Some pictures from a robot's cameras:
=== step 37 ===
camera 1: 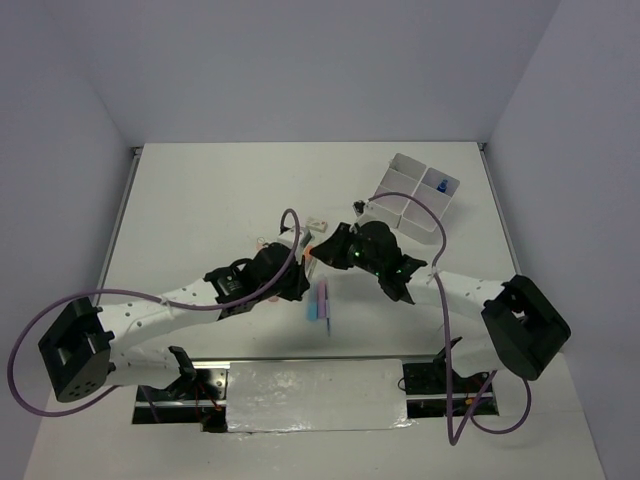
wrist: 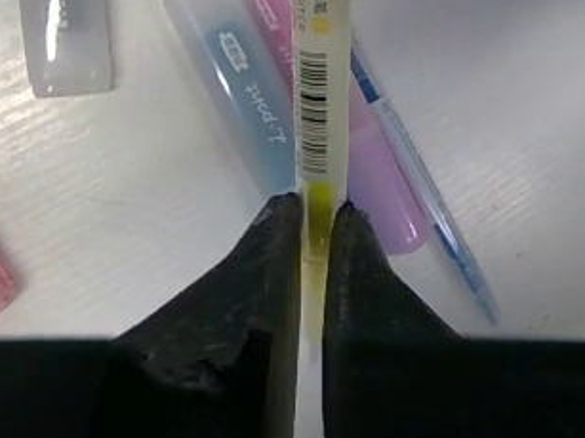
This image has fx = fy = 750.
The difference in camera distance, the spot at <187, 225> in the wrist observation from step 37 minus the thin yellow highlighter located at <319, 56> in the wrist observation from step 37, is five inches.
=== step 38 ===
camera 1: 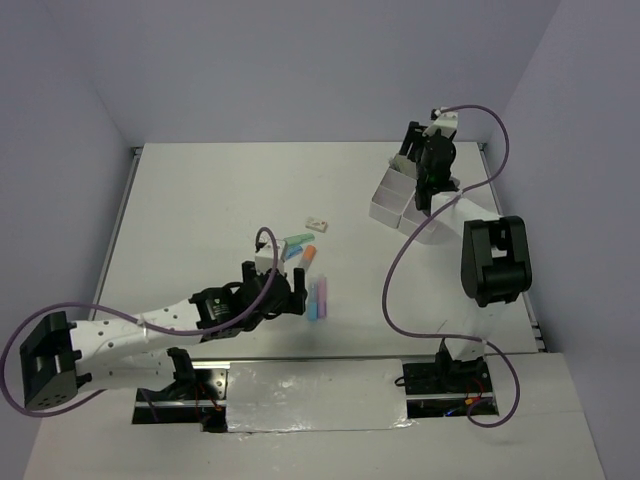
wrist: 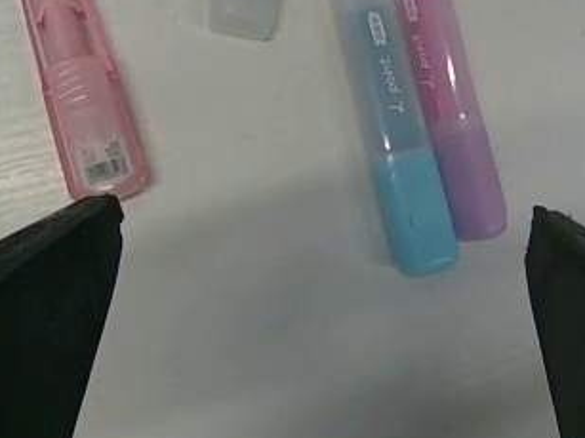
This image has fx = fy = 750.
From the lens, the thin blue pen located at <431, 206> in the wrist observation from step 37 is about ten inches away.
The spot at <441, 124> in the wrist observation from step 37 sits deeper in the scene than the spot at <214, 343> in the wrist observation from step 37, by seven inches.
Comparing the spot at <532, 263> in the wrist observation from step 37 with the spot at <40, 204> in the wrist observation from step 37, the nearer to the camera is the spot at <40, 204> in the wrist observation from step 37.
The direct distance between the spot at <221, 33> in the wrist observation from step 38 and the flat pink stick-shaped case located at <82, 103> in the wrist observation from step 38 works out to two inches.
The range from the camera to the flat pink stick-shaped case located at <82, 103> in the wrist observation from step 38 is ten inches.
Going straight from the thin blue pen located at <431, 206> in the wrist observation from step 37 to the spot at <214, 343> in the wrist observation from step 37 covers seven inches.
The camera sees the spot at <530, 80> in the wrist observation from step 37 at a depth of ten inches.
